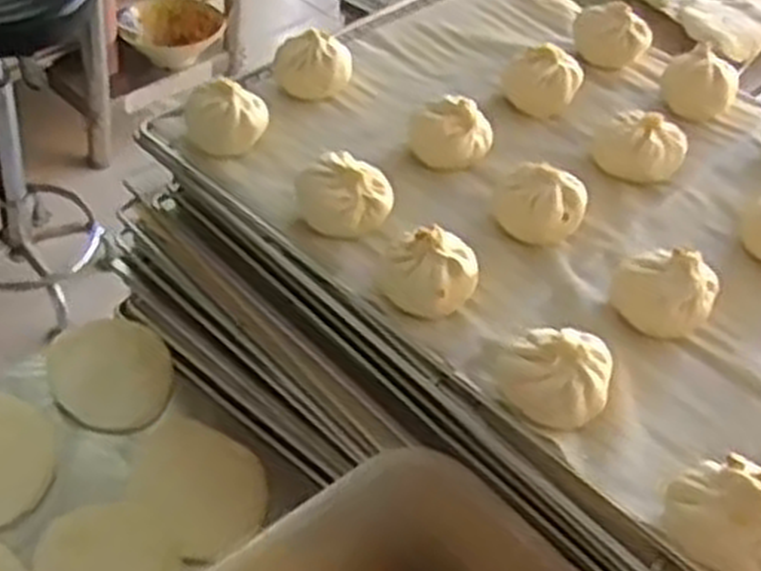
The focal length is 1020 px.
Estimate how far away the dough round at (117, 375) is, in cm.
75.0
